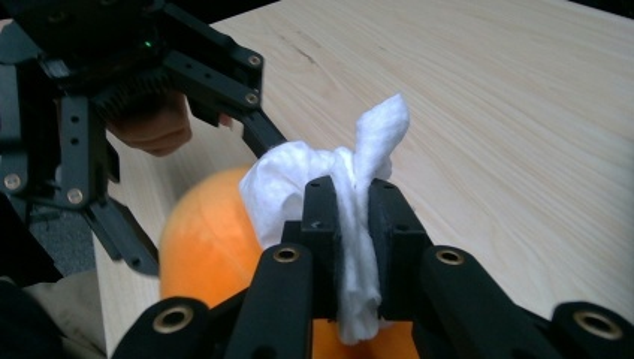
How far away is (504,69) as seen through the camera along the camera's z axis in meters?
0.338

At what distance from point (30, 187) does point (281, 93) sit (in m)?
0.255

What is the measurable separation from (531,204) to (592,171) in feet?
0.201

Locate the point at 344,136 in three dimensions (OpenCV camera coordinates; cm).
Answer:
(2.5, -3.9, 29.7)

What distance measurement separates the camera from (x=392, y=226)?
0.073 m

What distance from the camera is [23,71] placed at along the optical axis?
0.447 feet

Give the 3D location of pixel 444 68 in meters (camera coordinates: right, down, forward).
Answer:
(0.139, -0.121, 0.351)

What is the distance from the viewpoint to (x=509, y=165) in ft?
0.839

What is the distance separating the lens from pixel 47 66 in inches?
5.31

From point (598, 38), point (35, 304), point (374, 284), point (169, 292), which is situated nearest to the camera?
point (374, 284)

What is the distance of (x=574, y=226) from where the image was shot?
0.711ft

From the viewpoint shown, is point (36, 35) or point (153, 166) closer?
point (36, 35)

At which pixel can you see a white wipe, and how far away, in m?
(352, 217), 0.090 m

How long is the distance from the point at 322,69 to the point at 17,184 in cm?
30.5

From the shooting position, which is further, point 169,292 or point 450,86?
point 450,86

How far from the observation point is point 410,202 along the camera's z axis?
0.243 meters

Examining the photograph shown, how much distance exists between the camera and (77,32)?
0.134m

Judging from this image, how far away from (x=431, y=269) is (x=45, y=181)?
15.0 centimetres
